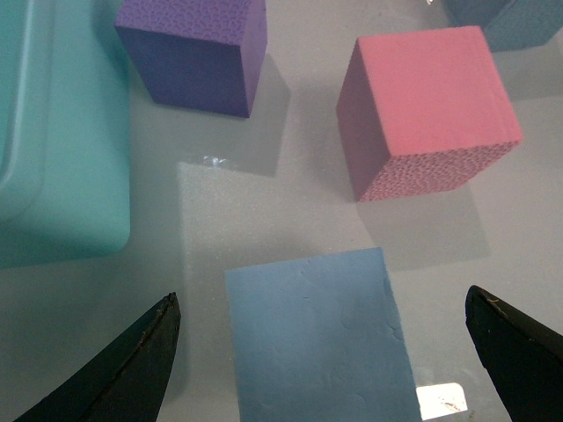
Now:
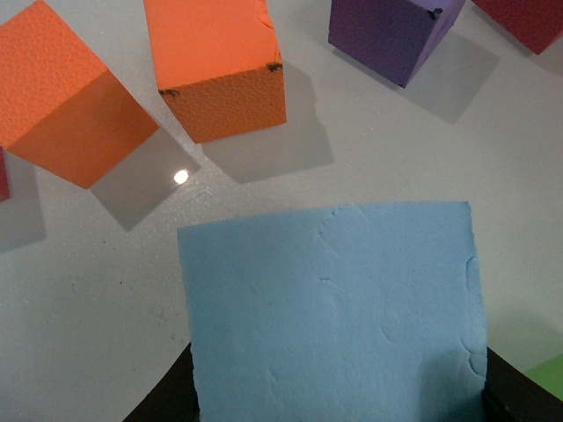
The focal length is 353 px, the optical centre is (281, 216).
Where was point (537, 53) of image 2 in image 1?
out of view
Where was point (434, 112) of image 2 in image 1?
out of view
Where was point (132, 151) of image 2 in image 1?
out of view
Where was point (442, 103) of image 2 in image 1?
out of view
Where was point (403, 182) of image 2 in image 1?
out of view
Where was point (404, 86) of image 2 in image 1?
out of view
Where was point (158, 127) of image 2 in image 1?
out of view
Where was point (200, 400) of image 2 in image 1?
on the gripper
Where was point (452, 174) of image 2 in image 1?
out of view
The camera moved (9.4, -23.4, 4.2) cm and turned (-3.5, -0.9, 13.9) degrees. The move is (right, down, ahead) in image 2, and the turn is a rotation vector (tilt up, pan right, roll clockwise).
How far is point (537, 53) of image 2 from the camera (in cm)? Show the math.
In image 1: out of view, so can't triangulate
Depth ≈ 22.1 cm
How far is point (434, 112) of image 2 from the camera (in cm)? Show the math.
In image 1: out of view, so can't triangulate
Depth ≈ 21.9 cm
